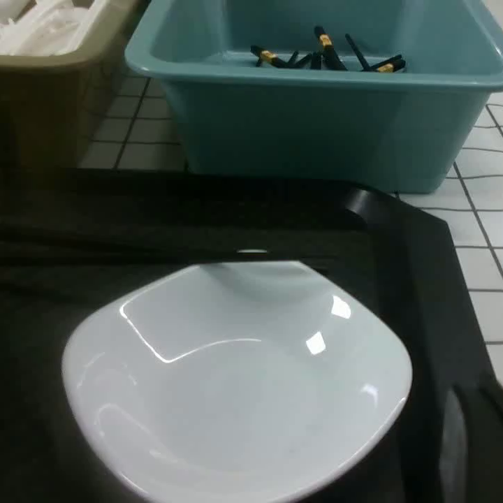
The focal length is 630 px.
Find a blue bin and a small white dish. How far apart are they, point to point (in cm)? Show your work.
Blue bin: at (368, 128), depth ≈ 36.8 cm
Small white dish: at (237, 371), depth ≈ 27.8 cm
Difference in the image plane ≈ 14.2 cm
Depth difference = 36.8 - 27.8 = 9.0 cm
Distance = √(difference in the image plane² + depth difference²) = √(14.2² + 9.0²) = 16.8 cm
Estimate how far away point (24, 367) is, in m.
0.289
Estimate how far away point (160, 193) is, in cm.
39.0
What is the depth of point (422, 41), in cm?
55.0
